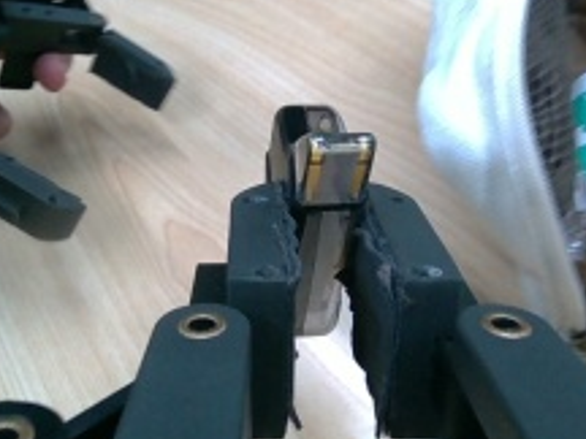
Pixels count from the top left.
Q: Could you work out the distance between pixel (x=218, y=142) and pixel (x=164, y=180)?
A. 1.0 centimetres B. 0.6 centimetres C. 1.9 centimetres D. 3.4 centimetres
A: D
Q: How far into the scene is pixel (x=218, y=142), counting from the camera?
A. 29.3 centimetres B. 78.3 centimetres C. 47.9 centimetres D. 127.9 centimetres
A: A
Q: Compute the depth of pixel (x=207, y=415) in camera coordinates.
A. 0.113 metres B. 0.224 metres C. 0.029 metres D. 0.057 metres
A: D
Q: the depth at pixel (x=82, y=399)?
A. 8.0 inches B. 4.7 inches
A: A
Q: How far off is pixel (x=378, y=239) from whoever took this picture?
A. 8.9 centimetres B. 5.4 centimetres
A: A
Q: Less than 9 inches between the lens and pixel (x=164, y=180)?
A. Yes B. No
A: B
